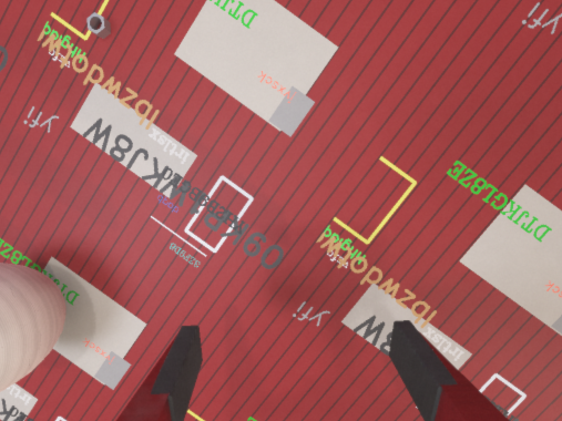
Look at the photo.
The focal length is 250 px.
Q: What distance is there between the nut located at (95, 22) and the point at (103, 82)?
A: 3.1cm
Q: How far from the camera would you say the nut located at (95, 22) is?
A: 13.8cm
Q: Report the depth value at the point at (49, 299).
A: 13.3cm
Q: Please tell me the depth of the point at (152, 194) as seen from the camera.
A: 14.8cm
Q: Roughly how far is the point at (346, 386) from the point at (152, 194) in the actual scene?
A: 16.7cm
